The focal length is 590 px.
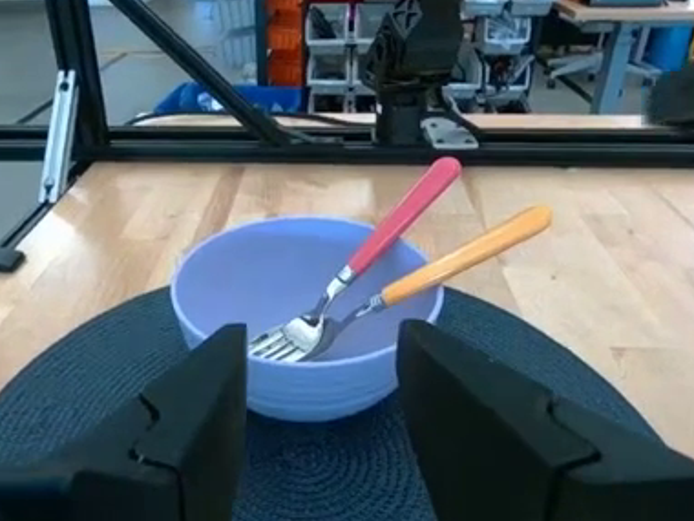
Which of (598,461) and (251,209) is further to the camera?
(251,209)

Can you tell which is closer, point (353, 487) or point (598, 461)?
point (598, 461)

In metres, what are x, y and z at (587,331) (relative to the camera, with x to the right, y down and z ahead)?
(0.161, 0.048, 0.432)

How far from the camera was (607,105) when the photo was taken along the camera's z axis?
99.89 inches

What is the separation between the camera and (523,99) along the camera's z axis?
7.431 ft

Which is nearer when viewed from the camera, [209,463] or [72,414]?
[209,463]

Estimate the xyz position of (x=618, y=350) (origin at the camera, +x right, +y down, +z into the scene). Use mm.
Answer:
(175, 58, 416)

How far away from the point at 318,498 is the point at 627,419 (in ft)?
0.60

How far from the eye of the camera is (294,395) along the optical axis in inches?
11.19

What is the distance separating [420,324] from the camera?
0.11 meters

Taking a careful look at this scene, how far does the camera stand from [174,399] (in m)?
0.07

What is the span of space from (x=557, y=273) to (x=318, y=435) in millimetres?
259

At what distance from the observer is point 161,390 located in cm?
7.4

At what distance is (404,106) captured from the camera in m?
0.66

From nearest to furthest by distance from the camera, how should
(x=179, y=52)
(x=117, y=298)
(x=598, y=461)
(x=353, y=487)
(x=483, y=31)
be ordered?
(x=598, y=461), (x=353, y=487), (x=117, y=298), (x=179, y=52), (x=483, y=31)

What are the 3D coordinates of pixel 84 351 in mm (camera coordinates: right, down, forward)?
(-173, 61, 373)

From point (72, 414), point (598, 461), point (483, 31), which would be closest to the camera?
point (598, 461)

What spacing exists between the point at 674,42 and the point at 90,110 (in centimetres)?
380.6

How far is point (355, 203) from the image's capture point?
1.929ft

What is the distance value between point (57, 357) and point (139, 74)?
3672 mm

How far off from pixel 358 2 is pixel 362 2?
0.049ft

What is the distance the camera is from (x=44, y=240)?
0.50m

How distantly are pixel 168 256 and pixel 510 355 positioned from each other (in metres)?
0.28
